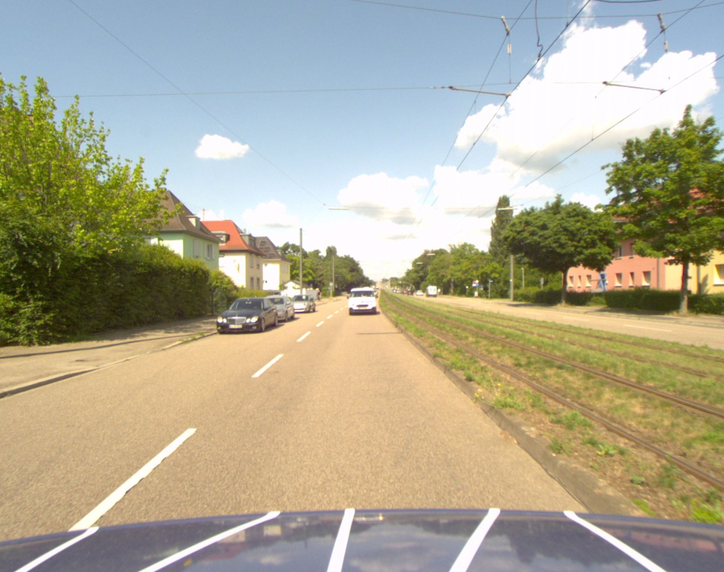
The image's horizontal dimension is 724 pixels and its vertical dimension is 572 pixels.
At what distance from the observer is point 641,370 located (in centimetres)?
846

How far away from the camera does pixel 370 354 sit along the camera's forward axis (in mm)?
11500

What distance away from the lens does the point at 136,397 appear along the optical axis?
23.1 feet

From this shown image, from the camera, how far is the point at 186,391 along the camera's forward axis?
24.3 ft

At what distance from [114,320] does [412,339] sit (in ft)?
38.5

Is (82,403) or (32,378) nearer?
(82,403)

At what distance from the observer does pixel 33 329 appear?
1258 cm

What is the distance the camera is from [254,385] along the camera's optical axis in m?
7.74

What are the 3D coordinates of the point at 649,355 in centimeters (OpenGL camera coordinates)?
(693, -168, -1051)

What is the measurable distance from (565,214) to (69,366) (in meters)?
38.8

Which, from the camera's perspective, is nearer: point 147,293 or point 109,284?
point 109,284

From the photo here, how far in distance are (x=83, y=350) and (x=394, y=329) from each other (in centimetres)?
1132

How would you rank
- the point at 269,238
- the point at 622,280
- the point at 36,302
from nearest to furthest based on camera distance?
the point at 36,302, the point at 622,280, the point at 269,238

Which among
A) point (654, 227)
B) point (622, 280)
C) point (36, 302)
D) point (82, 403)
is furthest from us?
point (622, 280)

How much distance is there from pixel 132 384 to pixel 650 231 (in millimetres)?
27679

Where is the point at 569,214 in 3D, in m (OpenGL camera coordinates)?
(17.47, 5.98, -36.90)

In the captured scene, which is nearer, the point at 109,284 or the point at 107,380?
the point at 107,380

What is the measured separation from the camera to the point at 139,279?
18.5 m

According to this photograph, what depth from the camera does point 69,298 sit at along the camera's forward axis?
1360cm

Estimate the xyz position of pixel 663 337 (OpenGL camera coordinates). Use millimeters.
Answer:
(11167, -1929, -16202)

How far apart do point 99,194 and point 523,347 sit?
46.8ft

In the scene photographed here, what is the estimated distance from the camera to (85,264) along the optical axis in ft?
48.9

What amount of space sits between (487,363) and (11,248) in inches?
516
